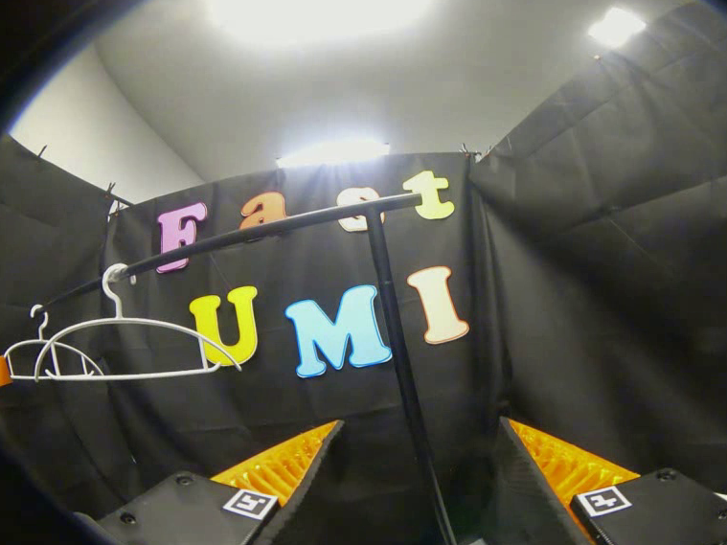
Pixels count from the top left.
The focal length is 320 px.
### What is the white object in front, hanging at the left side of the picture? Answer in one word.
Hanger

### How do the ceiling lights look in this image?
Very bright and overexposed

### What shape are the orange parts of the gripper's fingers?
They are roughly triangular, tapering to a point at the tip.

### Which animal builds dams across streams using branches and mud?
Beavers build dams across streams using branches and mud.

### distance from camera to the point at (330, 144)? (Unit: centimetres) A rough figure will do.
Approximately 295 centimetres

